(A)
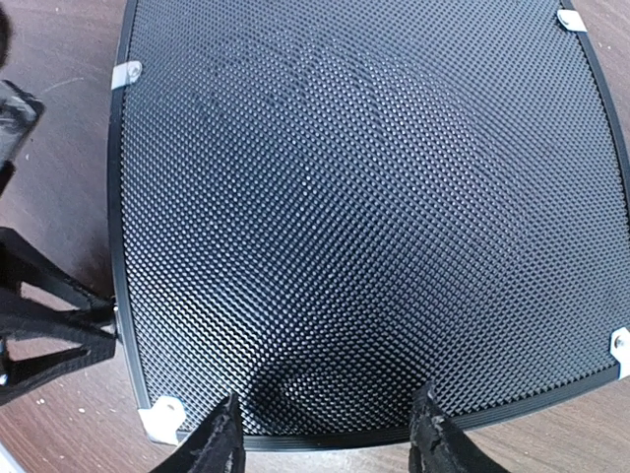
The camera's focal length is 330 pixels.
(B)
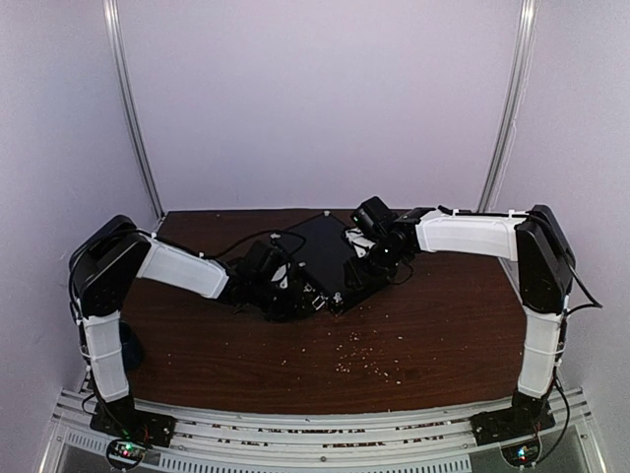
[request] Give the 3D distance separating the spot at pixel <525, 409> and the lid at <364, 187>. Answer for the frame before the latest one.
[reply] That's roughly 0.094 meters.
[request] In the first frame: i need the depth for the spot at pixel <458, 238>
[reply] Maybe 0.096 meters.
